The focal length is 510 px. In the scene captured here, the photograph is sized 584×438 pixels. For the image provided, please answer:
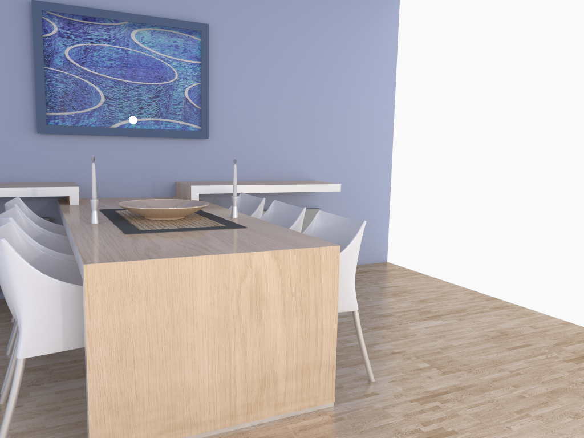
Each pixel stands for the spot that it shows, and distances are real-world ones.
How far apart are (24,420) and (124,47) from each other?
271 cm

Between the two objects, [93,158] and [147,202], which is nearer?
[93,158]

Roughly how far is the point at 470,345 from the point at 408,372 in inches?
23.6

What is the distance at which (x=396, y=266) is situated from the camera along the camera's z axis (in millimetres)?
5033

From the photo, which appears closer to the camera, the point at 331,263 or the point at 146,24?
the point at 331,263

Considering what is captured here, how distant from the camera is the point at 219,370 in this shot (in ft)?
6.40

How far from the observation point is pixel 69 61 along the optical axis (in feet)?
11.8

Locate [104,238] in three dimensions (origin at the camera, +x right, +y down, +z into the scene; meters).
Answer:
(-0.81, 0.08, 2.18)

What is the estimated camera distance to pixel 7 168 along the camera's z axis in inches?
141

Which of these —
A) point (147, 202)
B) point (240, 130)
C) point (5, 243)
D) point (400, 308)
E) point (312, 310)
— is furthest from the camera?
point (240, 130)

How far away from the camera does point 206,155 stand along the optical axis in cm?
422

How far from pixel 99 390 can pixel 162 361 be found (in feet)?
0.74

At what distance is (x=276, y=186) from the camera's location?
4033 mm

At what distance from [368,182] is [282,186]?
49.2 inches

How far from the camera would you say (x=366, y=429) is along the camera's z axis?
6.71 feet

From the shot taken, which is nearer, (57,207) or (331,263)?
(331,263)

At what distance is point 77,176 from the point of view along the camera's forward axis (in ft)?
12.4

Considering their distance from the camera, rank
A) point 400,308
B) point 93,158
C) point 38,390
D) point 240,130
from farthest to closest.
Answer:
1. point 240,130
2. point 400,308
3. point 93,158
4. point 38,390

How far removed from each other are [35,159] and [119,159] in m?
0.58

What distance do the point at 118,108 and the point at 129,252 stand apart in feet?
7.38

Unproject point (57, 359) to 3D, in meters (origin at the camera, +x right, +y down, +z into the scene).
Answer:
(-1.23, 0.74, 2.65)

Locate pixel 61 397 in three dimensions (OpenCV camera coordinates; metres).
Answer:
(-1.02, 0.79, 2.24)

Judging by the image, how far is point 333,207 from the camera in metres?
4.84
